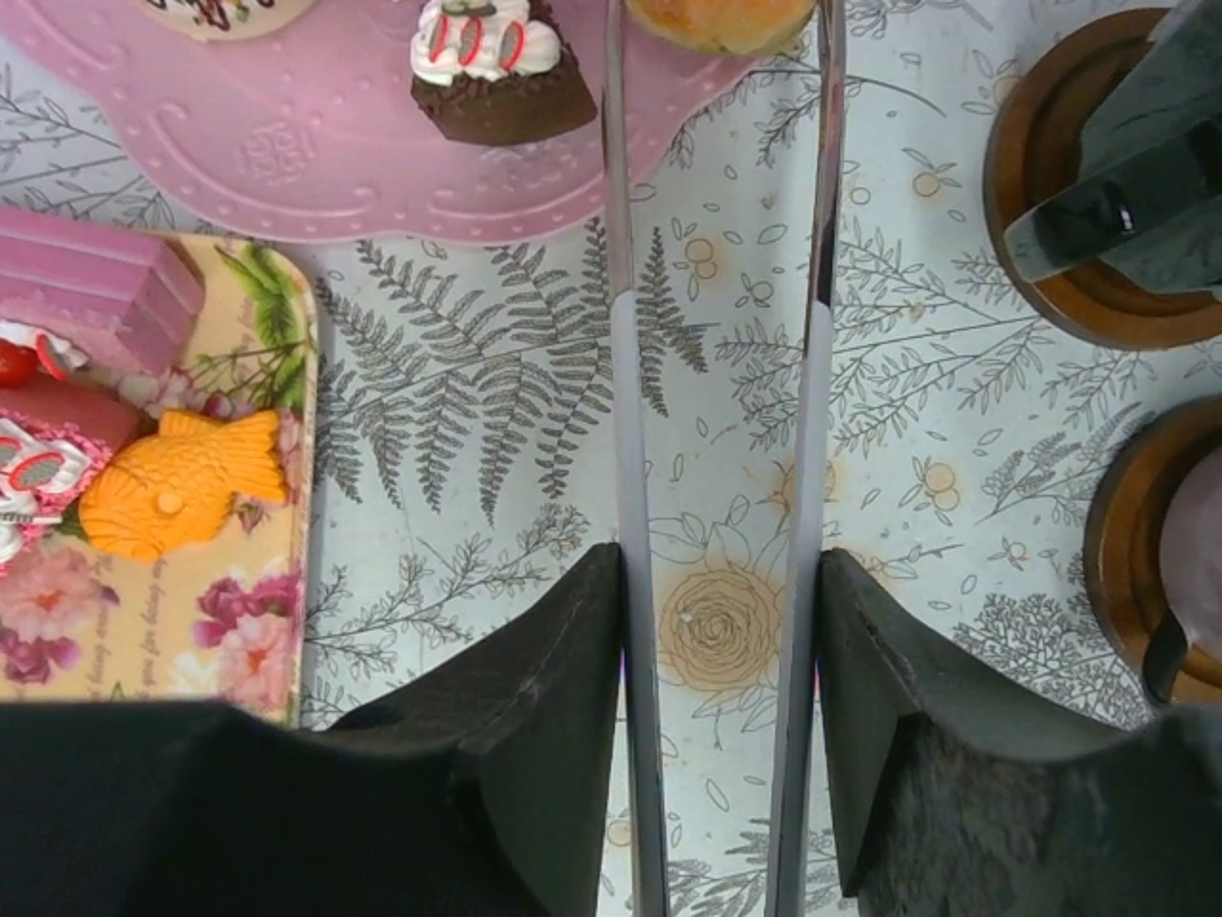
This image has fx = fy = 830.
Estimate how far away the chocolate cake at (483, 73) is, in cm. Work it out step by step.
Physical span ~ 4.5 cm
Opposite edges: (415, 73), (579, 73)
Span in pixels = 579 - 415 = 164 px
Depth = focal length * physical span / span in pixels = 830 * 4.5 / 164 = 22.8 cm
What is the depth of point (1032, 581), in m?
0.280
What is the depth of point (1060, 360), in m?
0.277
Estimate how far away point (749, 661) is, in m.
0.276
